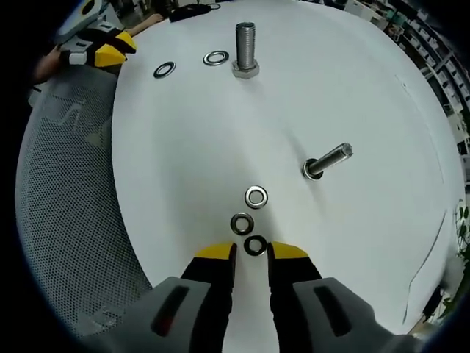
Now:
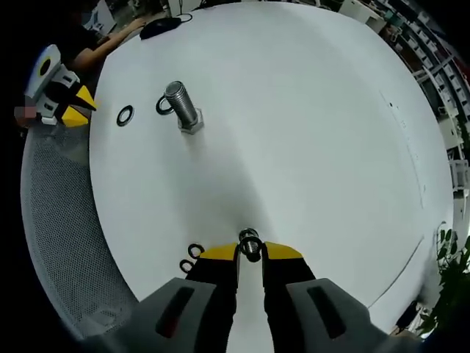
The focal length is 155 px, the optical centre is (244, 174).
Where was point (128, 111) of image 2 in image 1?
[168, 66]
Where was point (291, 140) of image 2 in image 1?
[337, 94]
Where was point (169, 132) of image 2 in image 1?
[220, 78]
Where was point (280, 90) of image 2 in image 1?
[318, 59]
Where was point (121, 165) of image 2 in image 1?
[157, 110]
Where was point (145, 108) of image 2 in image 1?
[189, 63]
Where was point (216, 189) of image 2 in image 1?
[279, 125]
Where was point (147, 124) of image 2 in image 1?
[190, 75]
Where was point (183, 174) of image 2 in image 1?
[240, 111]
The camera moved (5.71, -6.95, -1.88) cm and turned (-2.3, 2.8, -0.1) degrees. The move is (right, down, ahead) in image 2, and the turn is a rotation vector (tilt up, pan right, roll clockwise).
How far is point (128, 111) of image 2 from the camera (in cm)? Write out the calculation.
In image 1: (168, 66)
Lens distortion: too large to triangulate
Depth by eye: about 17.5 cm
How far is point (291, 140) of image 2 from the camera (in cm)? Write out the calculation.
In image 1: (337, 94)
Lens distortion: too large to triangulate
Depth by eye: about 17.3 cm
